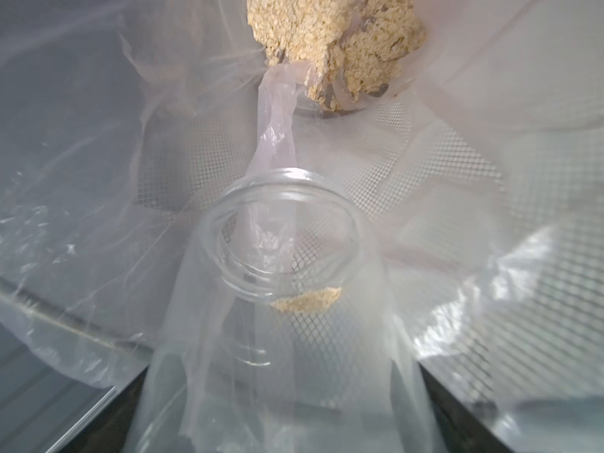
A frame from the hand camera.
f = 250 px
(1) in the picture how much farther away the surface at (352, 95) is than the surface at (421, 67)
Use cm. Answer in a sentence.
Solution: The depth of the surface at (352, 95) minus the depth of the surface at (421, 67) comes out to 3.8 centimetres.
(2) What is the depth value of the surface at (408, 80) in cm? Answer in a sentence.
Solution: In this image, the depth of the surface at (408, 80) is roughly 25.6 centimetres.
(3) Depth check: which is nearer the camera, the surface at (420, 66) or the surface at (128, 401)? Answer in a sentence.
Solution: Measured from the camera, the closer of the surface at (420, 66) and the surface at (128, 401) is the surface at (128, 401).
